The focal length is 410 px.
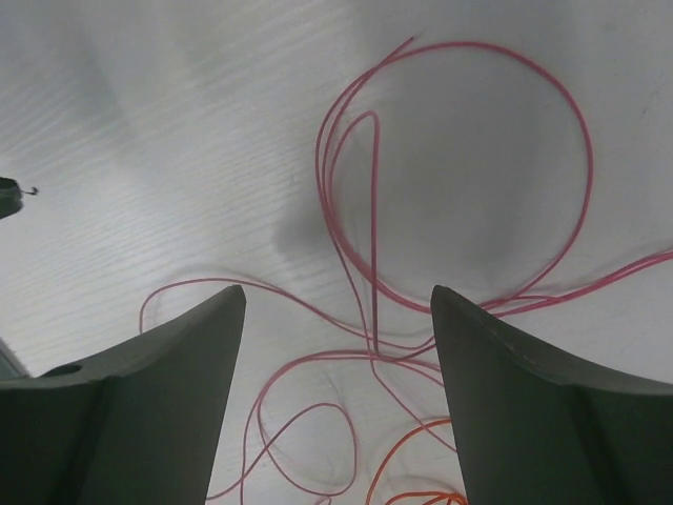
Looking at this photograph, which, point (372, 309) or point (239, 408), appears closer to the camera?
point (372, 309)

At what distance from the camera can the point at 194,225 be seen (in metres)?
0.169

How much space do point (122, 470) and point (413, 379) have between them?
0.135m

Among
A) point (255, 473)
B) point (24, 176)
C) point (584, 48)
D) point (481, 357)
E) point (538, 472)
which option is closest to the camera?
point (538, 472)

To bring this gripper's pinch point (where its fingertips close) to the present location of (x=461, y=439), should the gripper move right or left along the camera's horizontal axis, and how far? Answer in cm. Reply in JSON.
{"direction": "right", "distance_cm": 3.7}

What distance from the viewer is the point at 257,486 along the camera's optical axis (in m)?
0.229

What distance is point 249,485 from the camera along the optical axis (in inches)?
9.05

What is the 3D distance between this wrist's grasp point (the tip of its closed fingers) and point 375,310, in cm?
3.0

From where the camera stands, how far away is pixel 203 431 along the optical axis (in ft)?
0.359

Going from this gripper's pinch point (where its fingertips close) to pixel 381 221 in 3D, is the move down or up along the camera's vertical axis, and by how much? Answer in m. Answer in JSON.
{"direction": "up", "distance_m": 0.031}

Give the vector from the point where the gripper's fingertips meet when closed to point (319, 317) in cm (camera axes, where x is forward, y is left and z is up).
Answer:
(2.9, 0.7, -0.8)

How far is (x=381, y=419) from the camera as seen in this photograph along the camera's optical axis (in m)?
0.196

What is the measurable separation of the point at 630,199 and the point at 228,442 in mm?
214

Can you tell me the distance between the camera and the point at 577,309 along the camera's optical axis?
0.160 m

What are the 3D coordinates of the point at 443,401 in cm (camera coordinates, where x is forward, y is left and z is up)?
(18.7, -4.8, -6.5)

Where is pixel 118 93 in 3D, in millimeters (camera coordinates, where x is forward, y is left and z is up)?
(152, 82, 62)

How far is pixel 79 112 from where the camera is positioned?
15.7 cm

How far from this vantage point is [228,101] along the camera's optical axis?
0.147 metres

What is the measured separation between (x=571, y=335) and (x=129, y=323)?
0.645 ft

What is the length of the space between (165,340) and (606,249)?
150mm

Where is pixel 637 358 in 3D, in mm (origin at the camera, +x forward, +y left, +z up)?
(164, -121, -41)

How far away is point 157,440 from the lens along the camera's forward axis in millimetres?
83

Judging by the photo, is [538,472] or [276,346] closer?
[538,472]

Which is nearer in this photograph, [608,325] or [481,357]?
[481,357]

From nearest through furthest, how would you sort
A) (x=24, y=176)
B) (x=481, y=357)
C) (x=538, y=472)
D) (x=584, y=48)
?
(x=538, y=472)
(x=481, y=357)
(x=584, y=48)
(x=24, y=176)
